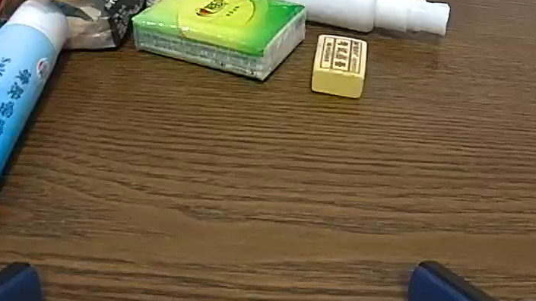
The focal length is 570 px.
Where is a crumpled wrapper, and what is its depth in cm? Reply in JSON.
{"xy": [99, 11], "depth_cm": 24.9}
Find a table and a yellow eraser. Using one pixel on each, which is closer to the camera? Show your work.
Table: pixel (454, 160), depth ≈ 20.0 cm
Yellow eraser: pixel (340, 64), depth ≈ 22.9 cm
Depths: 20.0 < 22.9
Closer to the camera: table
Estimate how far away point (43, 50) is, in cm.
22.2
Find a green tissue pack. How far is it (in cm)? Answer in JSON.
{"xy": [217, 30], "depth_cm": 23.5}
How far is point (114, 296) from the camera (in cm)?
15.4
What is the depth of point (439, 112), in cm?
22.3
